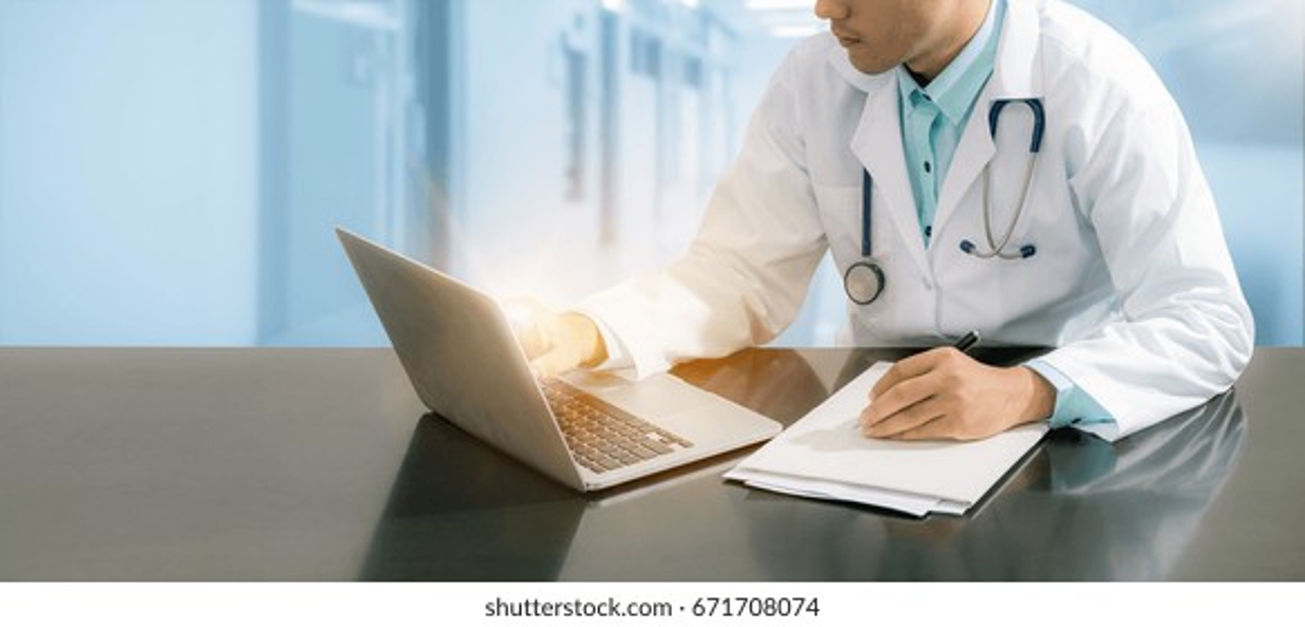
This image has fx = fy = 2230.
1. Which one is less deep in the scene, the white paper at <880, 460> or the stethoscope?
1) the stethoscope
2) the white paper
2) the white paper
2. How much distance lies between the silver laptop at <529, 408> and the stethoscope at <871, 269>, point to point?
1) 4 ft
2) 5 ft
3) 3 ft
3) 3 ft
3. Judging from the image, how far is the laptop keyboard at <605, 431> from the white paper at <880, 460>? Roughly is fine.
1 ft
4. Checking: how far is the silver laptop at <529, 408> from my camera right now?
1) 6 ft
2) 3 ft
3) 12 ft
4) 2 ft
1) 6 ft
